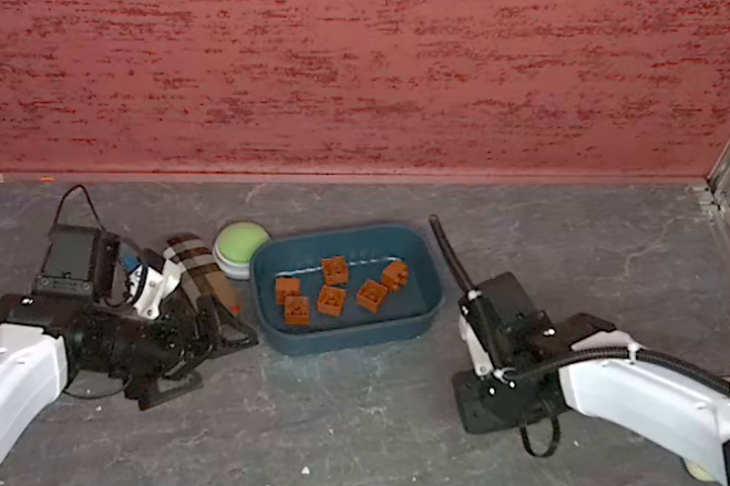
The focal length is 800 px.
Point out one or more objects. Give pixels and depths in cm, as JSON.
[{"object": "green round ball", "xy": [233, 248], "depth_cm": 112.5}]
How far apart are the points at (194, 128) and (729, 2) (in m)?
0.754
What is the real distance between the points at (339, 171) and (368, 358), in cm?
36.1
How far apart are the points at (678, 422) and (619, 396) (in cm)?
5.7
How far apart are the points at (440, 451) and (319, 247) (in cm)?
33.0
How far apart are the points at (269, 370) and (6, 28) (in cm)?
57.9
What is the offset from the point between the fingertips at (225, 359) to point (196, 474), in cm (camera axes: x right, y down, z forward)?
-4.1, 14.4, 7.6
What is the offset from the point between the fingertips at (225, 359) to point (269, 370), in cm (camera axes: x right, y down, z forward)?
3.9, 3.7, 17.4
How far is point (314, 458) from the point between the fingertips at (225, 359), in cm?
18.5
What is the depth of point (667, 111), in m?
1.190
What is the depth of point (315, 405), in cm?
99.8
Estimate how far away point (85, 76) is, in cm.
113.7
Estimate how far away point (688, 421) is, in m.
0.556
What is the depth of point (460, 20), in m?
1.061
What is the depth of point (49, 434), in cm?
96.7
